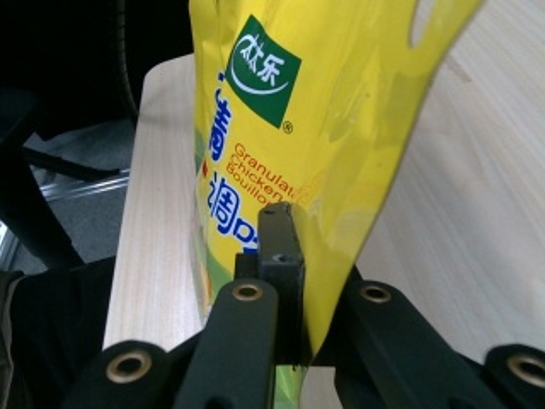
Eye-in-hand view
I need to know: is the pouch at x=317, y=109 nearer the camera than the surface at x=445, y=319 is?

yes

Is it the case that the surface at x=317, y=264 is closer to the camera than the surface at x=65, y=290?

yes

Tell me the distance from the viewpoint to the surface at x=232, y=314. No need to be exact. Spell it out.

six centimetres

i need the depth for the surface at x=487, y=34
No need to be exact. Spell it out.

thirty-three centimetres

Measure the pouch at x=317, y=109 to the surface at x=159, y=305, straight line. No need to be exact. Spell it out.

nineteen centimetres

